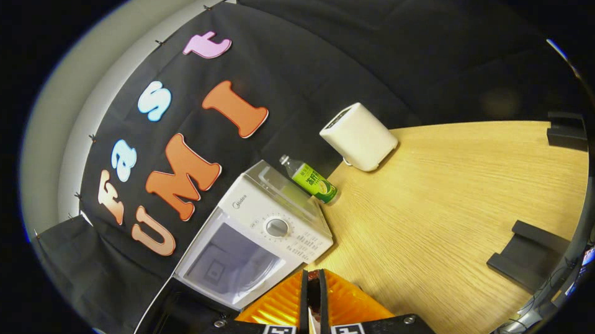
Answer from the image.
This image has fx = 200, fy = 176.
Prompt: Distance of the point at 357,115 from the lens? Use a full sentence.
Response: From the viewpoint of this photo, the point at 357,115 is 43.4 cm away.

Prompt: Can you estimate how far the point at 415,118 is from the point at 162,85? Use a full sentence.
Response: Between the point at 162,85 and the point at 415,118, the distance is 127.9 cm.

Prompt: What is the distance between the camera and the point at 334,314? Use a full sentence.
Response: The range from the camera to the point at 334,314 is 6.9 cm.

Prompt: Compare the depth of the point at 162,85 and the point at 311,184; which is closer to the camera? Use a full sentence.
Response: Weighing the point at 162,85 against the point at 311,184 for camera distance, the nearer is the point at 311,184.

